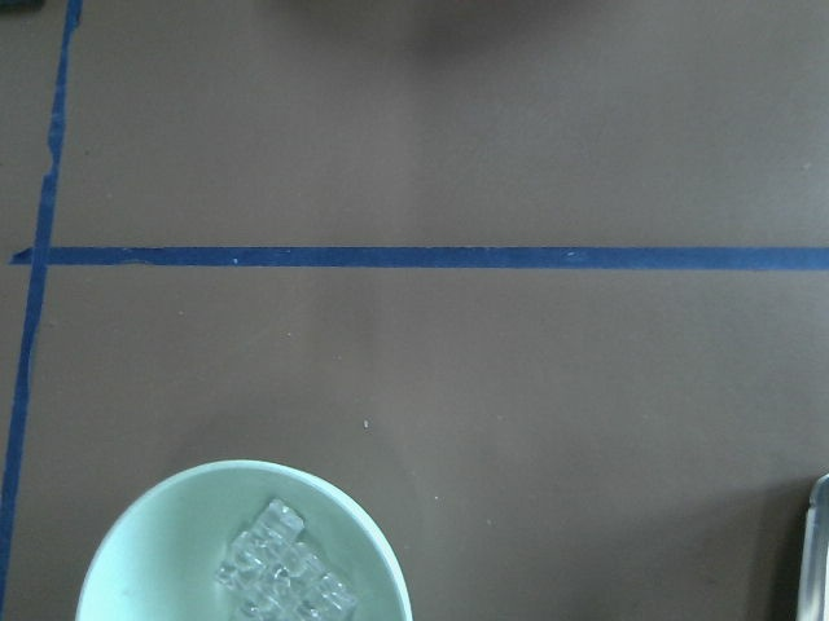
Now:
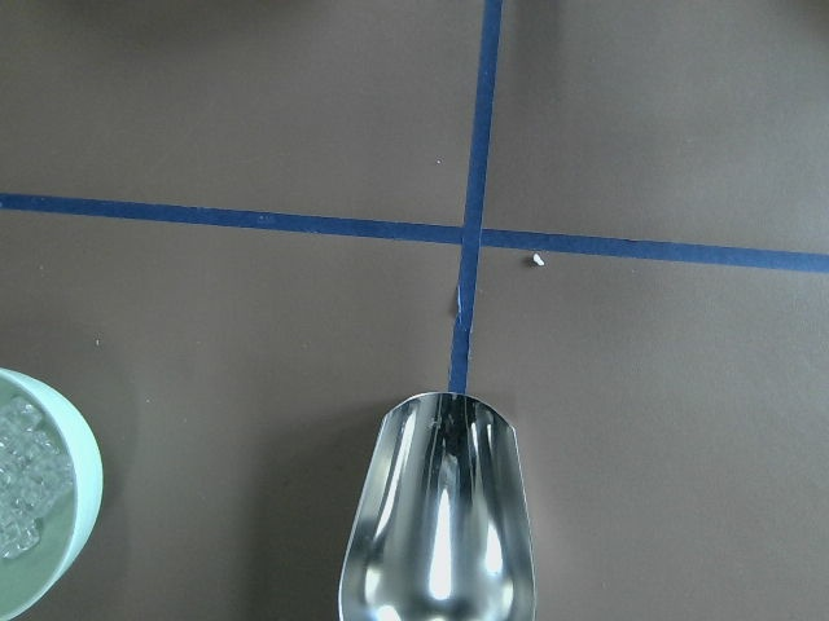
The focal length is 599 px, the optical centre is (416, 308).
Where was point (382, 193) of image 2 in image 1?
[732, 212]
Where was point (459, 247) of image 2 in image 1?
out of view
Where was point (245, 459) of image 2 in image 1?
[576, 574]
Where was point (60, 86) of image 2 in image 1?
[302, 116]
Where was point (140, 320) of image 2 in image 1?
[420, 393]
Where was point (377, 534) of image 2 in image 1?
out of view
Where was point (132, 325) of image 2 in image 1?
[410, 400]
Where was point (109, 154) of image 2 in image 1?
[367, 192]
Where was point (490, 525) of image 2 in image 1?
out of view
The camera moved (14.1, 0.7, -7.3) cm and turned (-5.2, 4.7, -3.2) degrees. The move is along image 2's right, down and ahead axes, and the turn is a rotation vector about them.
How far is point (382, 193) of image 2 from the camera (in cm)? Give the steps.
Match in image 1: (732, 212)
Lens distortion: small
Without the rotation = (732, 212) rotated by (5.2, -4.7, 3.2) degrees = (683, 176)
Disparity in x = 683 - 382 = 301 px
Pixels from centre = 683 - 416 = 267 px
Depth = (focal length * move right - pixels from centre * move ahead) / disparity = (599 * 14.1 - 267 * (-7.3)) / 301 = (8445.9 - (-1949.1)) / 301 = 10395 / 301 = 34.5 cm
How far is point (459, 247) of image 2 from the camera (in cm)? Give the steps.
Match in image 1: out of view, so can't triangulate
Depth ≈ 34.1 cm
